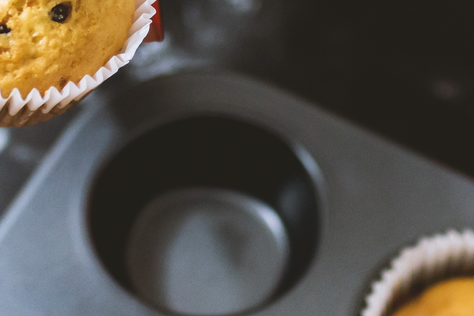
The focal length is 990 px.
Operator: How far away does the empty muffin tin cavity @ x=207, y=216 sit from the point where this was shot? Report lengths in centimetres. Just the number.
Robot: 32.5
